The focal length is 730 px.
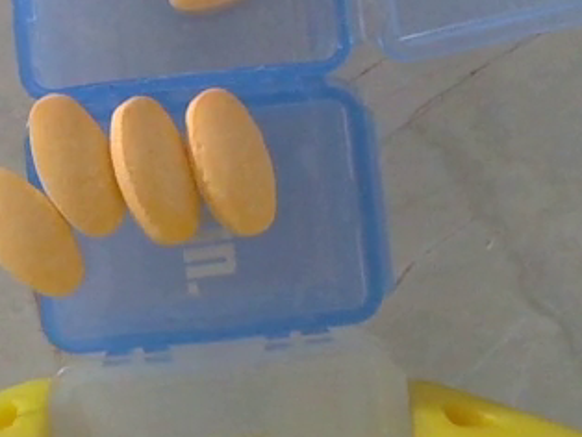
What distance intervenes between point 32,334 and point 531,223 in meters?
0.086

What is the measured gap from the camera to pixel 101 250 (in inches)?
3.02

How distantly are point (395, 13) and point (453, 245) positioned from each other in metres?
0.044

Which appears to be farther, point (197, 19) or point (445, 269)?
point (445, 269)

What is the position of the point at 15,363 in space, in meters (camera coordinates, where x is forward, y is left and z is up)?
(0.126, 0.049, -0.026)

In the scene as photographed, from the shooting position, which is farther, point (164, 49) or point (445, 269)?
point (445, 269)

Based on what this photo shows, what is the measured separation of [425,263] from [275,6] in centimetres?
5.4

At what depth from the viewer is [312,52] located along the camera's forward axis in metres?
0.090

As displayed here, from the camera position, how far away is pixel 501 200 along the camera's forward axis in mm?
122

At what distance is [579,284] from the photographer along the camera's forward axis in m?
0.126

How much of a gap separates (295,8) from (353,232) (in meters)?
0.029

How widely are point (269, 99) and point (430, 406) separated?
0.128ft

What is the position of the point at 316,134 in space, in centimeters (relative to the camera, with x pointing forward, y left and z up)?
(8.1, -0.3, 0.9)

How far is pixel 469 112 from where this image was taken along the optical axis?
0.388 feet

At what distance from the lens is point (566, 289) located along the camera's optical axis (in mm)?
126

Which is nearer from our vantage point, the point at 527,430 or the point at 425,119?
the point at 527,430

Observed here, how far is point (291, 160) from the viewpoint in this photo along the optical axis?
0.080 meters

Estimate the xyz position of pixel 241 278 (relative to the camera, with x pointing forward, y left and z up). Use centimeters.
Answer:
(7.9, 0.5, -0.6)

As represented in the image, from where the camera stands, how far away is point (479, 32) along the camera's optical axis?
82 mm

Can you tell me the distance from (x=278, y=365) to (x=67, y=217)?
1.05 inches

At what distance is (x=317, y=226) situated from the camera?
0.081 m
